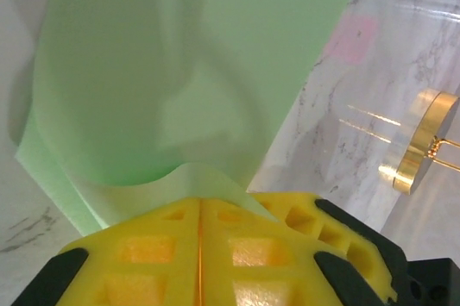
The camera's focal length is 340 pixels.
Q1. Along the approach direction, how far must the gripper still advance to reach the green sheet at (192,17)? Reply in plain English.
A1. Counting only the direction the gripper points, the green sheet at (192,17) is ahead of the jaw tips by 0.8 inches.

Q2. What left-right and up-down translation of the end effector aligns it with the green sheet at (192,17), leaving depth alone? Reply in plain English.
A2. Relative to where the gripper currently aims, the green sheet at (192,17) lies 0.1 inches to the left and 2.0 inches up.

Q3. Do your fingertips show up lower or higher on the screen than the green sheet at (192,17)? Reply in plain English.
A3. In the image, the fingertips appear lower than the green sheet at (192,17).

